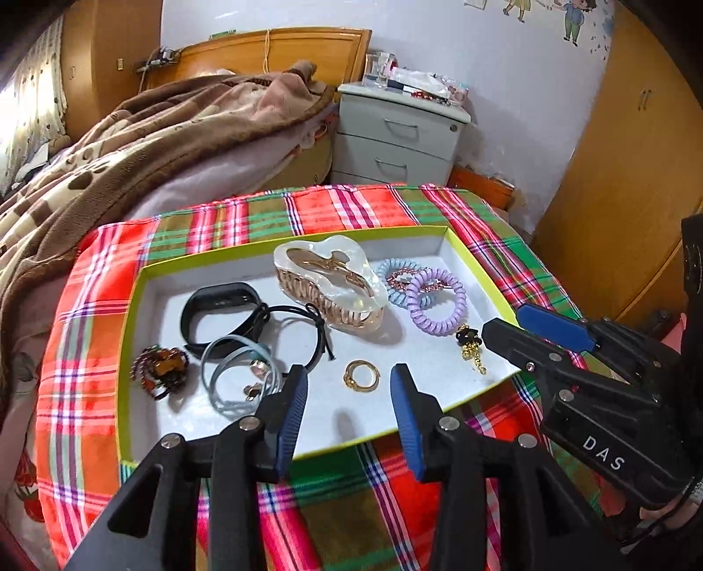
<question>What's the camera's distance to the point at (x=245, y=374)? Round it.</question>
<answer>The depth is 6 in.</answer>
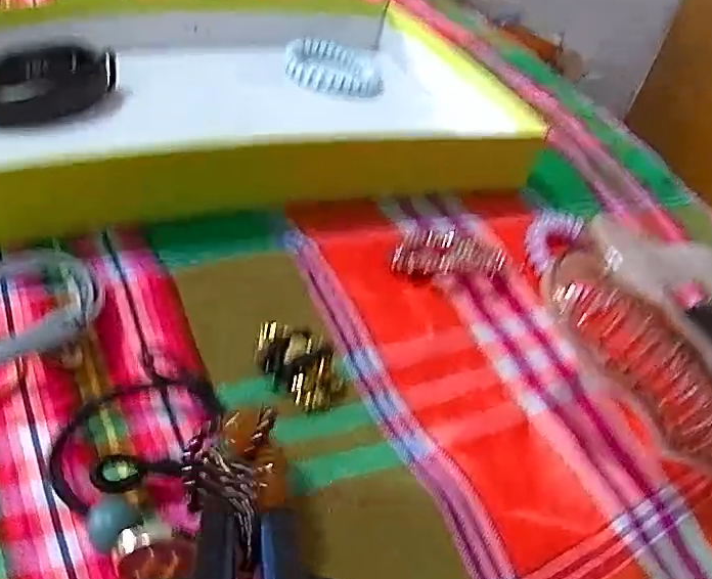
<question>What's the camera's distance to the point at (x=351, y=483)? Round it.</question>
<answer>The depth is 6 in.</answer>
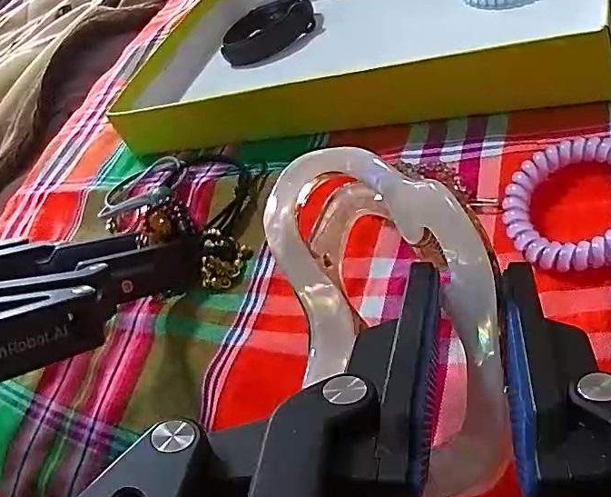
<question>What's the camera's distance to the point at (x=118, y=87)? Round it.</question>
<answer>The depth is 17 in.</answer>
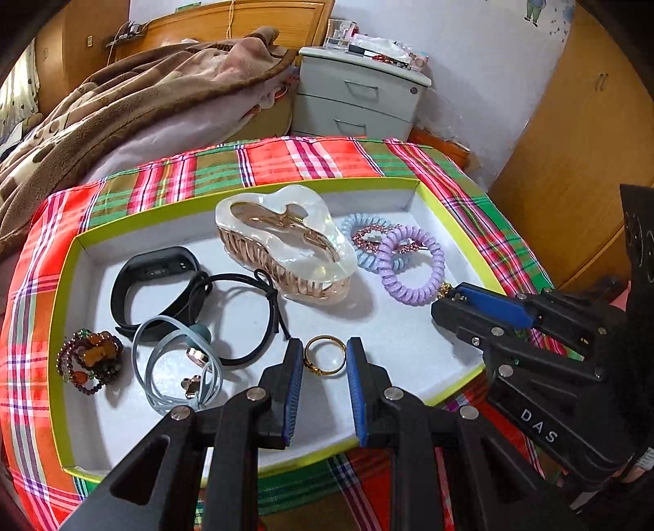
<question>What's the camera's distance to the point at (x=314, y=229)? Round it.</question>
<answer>The depth is 5 in.</answer>
